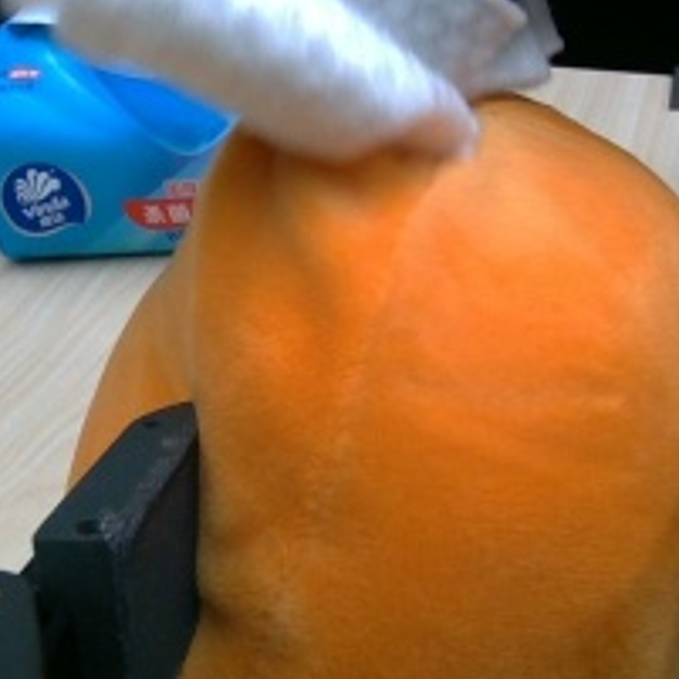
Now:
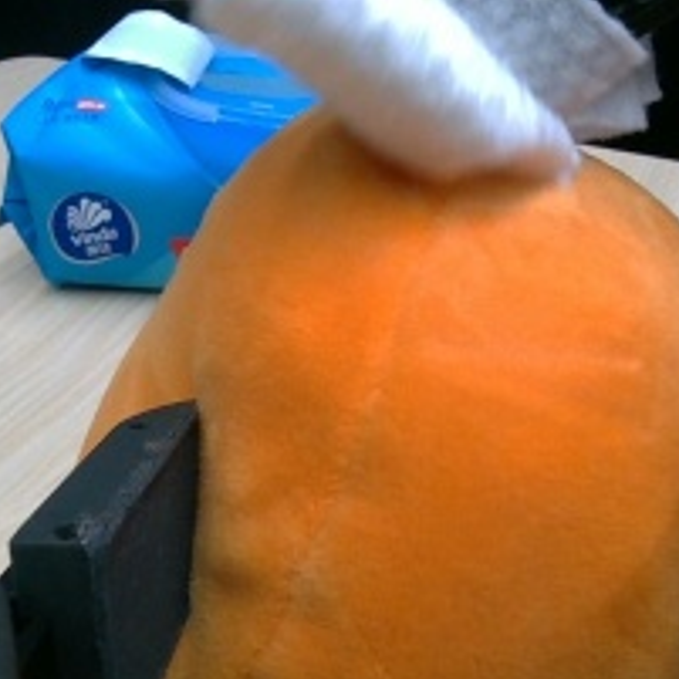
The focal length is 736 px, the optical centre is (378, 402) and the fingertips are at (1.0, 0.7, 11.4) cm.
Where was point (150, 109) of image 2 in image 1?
[84, 72]
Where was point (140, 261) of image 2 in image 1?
[95, 227]
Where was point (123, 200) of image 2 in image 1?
[70, 168]
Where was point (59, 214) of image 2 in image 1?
[7, 188]
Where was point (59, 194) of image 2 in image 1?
[5, 168]
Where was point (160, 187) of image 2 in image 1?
[105, 150]
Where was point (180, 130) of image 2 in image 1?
[118, 90]
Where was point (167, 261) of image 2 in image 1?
[124, 225]
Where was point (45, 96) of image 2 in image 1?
out of view
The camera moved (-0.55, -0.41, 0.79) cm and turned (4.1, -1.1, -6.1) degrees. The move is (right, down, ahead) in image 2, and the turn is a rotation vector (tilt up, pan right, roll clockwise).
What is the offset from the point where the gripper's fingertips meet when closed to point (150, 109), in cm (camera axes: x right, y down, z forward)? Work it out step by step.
In image 1: (84, 72)
Lens distortion: small
Without the rotation = (84, 72) rotated by (-4.1, 1.1, 6.1) degrees = (141, 108)
Parallax in x = 141 − 150 = -9 px, too small to triangulate
Depth ≈ 27.0 cm
Right of the camera = (x − centre x) × depth ÷ focal length = (150 − 378) × 27.0 ÷ 736 = -8.4 cm
Down from the camera = (y − centre y) × depth ÷ focal length = (109 − 402) × 27.0 ÷ 736 = -10.7 cm
From the fingertips = (right, down, depth) − fingertips = (-8.4, -10.7, 27.0) − (1.0, 0.7, 11.4) = (-9.4, -11.4, 15.6) cm
Between the fingers? no
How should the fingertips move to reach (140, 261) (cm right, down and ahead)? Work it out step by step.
In image 1: (95, 227)
Lens distortion: small
Without the rotation = (95, 227) rotated by (-4.1, 1.1, 6.1) degrees = (132, 255)
Parallax in x = 132 − 140 = -8 px, too small to triangulate
Depth ≈ 28.4 cm
Right of the camera = (x − centre x) × depth ÷ focal length = (140 − 378) × 28.4 ÷ 736 = -9.2 cm
Down from the camera = (y − centre y) × depth ÷ focal length = (261 − 402) × 28.4 ÷ 736 = -5.4 cm
From the fingertips = (right, down, depth) − fingertips = (-9.2, -5.4, 28.4) − (1.0, 0.7, 11.4) = (-10.2, -6.1, 17.0) cm
Between the fingers? no
